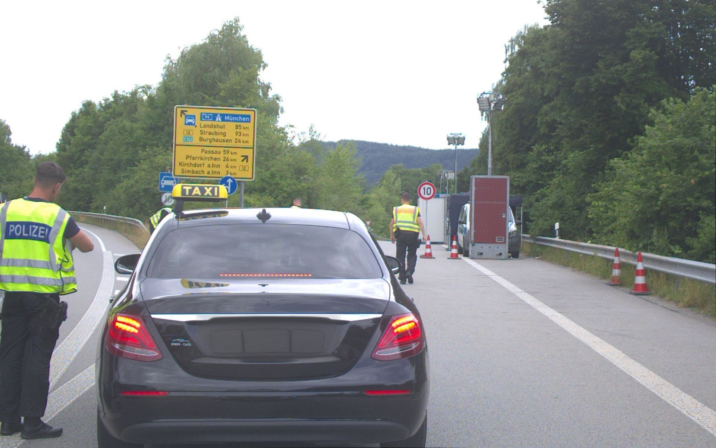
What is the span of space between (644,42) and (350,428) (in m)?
35.8

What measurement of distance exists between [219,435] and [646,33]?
36076mm

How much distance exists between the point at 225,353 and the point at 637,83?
117ft

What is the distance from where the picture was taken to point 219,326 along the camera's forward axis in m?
6.30

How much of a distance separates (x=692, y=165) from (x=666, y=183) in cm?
78

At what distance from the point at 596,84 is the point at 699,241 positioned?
1959cm

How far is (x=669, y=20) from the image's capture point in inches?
1595

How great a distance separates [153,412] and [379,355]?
3.77 feet

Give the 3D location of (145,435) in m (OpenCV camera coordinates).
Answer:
(-1.03, 1.05, 6.25)

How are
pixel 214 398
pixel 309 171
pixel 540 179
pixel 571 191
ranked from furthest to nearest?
pixel 309 171, pixel 540 179, pixel 571 191, pixel 214 398

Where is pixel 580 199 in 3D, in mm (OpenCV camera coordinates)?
(8315, -722, 47326)

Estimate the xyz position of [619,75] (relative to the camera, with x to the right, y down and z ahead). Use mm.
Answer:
(8420, -4549, 40693)

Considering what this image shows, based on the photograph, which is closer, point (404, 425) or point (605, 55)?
point (404, 425)

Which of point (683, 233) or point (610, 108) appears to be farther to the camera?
point (610, 108)

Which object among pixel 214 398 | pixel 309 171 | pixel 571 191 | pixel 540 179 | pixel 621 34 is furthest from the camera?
pixel 309 171

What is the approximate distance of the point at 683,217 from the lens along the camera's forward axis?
2479 cm

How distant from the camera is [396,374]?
6.37m

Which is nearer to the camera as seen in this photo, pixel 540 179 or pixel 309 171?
pixel 540 179

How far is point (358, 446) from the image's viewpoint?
6307mm

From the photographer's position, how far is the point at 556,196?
56.1 metres

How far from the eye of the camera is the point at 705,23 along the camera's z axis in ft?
130

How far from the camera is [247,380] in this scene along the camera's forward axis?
6.28 metres

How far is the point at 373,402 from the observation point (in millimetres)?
6329
